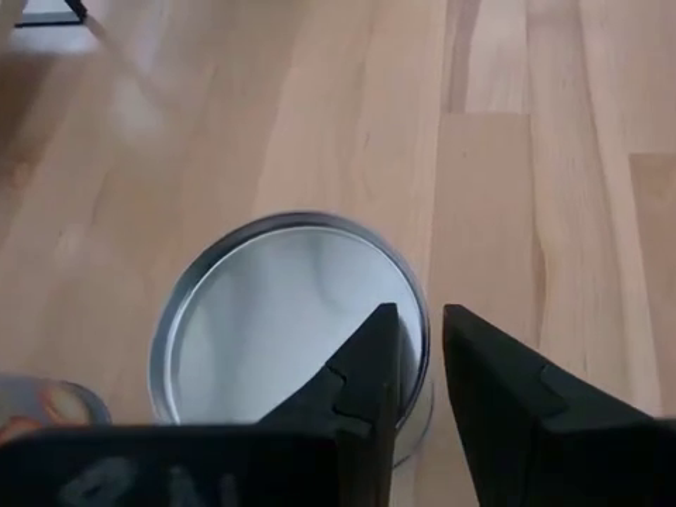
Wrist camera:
Q1. How long is a straight line from the fingertips to the pineapple-labelled can at (34, 402)? Reply in plain English.
A1. Distance is 15.2 centimeters.

